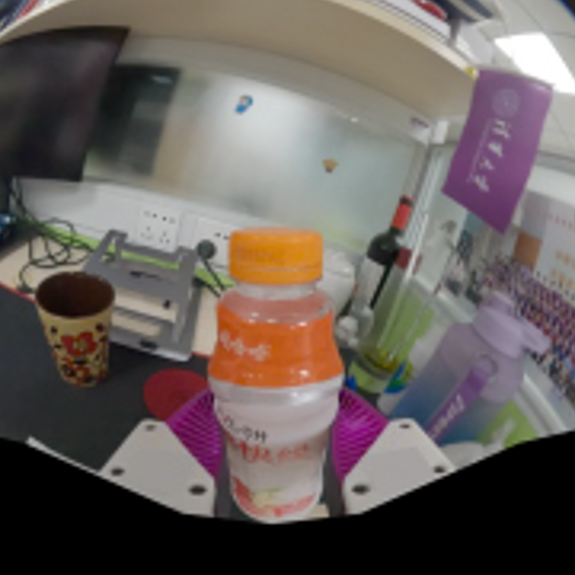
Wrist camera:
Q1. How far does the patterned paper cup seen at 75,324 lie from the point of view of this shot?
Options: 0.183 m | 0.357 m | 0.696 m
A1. 0.183 m

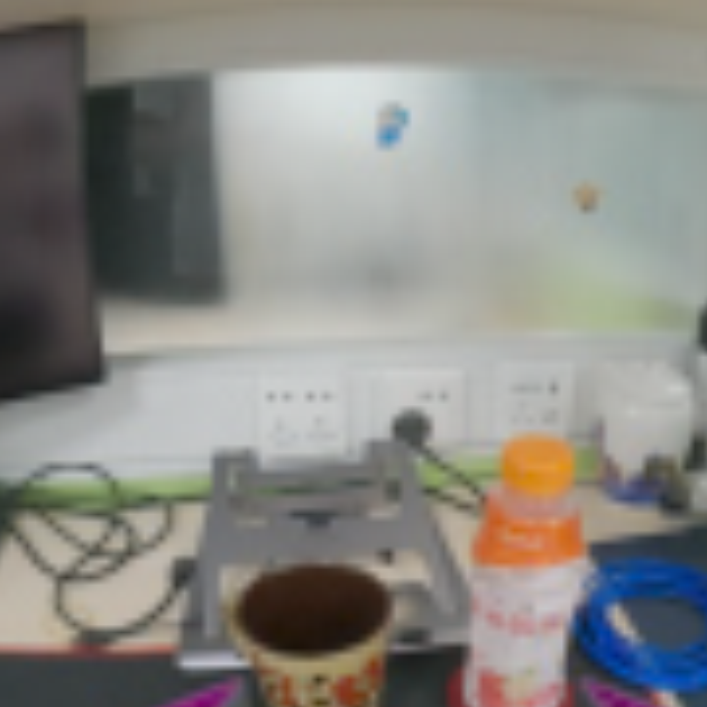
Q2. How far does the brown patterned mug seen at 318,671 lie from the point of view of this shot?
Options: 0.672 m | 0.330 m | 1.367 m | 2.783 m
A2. 0.330 m

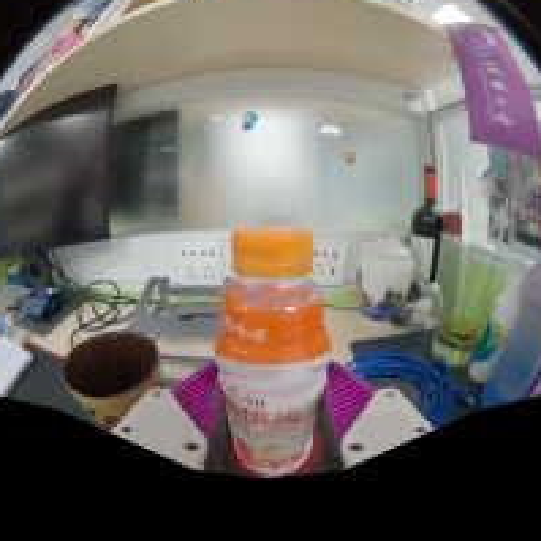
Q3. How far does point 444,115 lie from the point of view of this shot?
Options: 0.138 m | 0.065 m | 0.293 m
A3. 0.293 m

